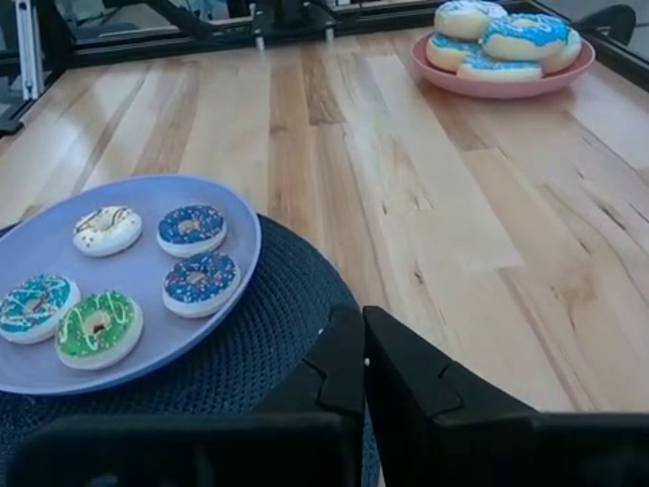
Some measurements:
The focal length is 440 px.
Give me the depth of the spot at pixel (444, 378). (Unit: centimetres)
6.8 centimetres

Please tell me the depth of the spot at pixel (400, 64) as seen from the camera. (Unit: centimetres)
57.2 centimetres

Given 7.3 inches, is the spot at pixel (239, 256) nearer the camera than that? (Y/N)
N

